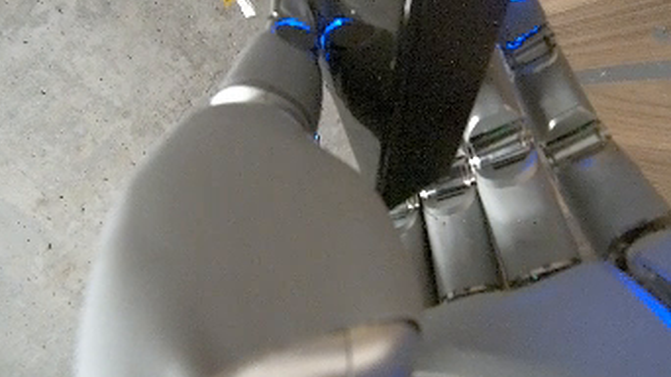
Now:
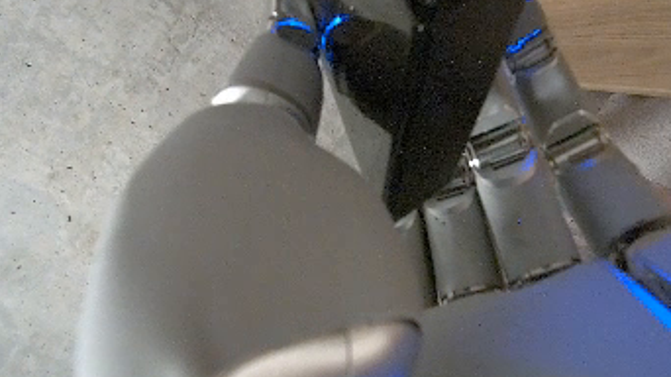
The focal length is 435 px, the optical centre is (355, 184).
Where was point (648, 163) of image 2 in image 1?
hidden
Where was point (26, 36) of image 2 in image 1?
[47, 65]
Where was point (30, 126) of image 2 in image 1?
[31, 150]
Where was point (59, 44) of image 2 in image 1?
[77, 78]
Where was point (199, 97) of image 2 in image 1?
hidden
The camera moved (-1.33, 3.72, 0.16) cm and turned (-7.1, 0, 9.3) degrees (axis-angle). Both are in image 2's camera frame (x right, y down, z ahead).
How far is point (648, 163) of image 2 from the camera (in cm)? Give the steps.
Match in image 1: hidden, so can't triangulate
Estimated depth ~ 56.2 cm
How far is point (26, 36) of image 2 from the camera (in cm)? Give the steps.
Match in image 1: (47, 65)
Lens distortion: small, but non-square pixels can throw off triangulation
Estimated depth ~ 76.1 cm
